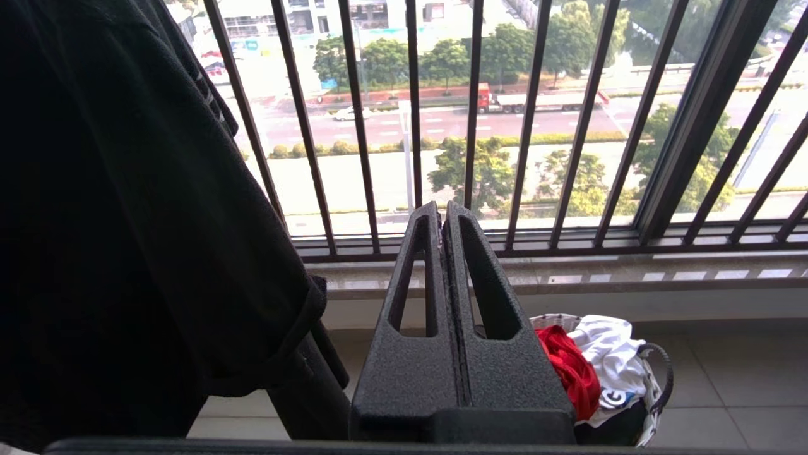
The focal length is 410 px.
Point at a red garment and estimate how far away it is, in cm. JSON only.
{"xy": [568, 366], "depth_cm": 78.6}
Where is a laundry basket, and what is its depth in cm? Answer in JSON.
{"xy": [549, 319], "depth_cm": 97.1}
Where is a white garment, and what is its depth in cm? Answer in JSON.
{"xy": [609, 344], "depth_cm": 88.9}
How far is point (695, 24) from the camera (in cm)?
79.8
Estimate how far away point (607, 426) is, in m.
0.80
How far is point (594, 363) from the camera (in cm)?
87.4
